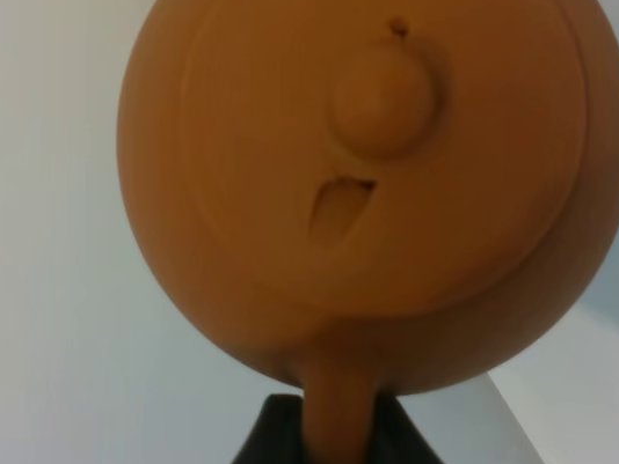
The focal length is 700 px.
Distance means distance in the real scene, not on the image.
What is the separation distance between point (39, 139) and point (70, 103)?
0.79 inches

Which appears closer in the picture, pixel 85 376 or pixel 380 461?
pixel 380 461

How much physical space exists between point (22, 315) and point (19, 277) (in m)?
0.02

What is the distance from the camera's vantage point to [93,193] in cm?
30.1

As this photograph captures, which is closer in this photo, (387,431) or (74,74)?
(387,431)

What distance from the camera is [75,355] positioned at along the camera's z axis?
29.9cm

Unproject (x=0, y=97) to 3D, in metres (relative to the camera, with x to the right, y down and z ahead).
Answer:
(-0.124, -0.054, 0.289)

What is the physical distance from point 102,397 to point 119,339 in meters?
0.03

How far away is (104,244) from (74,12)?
100 millimetres

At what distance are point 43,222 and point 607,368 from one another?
0.22m

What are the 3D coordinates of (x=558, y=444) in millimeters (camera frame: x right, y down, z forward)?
(102, 88, 287)

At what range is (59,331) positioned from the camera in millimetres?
296

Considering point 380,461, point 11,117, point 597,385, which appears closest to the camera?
point 380,461

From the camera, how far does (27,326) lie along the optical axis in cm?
29.2

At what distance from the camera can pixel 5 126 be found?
289 millimetres

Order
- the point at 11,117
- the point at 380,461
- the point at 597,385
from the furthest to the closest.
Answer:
the point at 11,117
the point at 597,385
the point at 380,461

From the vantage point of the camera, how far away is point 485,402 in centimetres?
31.4

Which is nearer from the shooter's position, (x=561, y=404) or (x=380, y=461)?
(x=380, y=461)

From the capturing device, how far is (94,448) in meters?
0.31

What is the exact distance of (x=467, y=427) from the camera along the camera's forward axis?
335 millimetres

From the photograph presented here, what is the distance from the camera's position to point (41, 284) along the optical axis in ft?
0.96

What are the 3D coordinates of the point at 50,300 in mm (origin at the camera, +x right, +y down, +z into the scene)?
(-107, 28, 293)

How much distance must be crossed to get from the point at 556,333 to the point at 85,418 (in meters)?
0.20
